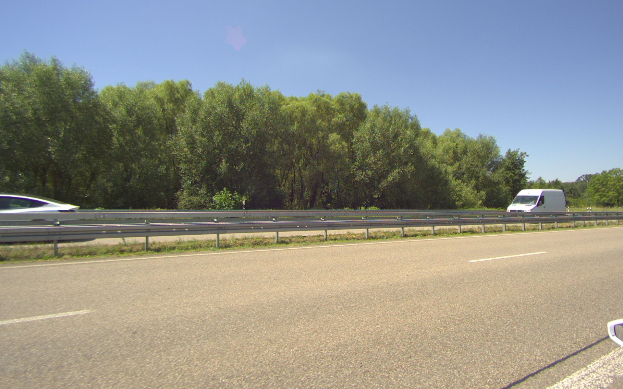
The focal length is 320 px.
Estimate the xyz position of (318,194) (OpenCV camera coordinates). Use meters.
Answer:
(0.55, -0.34, 41.67)

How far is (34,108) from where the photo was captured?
21.9 m

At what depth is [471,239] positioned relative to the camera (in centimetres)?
1201

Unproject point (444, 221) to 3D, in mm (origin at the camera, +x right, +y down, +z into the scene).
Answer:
(6181, 1109, 15160)

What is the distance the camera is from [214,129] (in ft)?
101

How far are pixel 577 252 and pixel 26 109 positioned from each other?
29097 mm

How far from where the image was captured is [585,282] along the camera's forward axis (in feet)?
19.6

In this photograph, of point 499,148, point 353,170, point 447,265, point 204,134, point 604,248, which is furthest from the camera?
point 499,148

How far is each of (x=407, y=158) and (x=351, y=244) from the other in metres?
26.6

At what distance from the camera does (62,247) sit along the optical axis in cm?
843

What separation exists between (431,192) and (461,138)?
1797 centimetres

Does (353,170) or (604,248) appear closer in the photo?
(604,248)

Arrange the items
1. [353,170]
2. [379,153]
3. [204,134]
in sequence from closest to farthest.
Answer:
[204,134]
[379,153]
[353,170]

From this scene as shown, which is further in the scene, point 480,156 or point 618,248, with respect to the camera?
point 480,156

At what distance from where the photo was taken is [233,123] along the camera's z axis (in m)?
28.7

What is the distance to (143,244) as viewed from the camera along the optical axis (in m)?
9.17

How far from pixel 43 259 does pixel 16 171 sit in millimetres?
21054

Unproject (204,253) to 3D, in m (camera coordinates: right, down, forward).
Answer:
(-2.80, 1.39, 8.15)

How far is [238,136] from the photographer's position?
92.6 feet

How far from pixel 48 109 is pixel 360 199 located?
28892 mm

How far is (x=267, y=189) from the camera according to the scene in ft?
100

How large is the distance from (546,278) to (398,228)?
7.87m
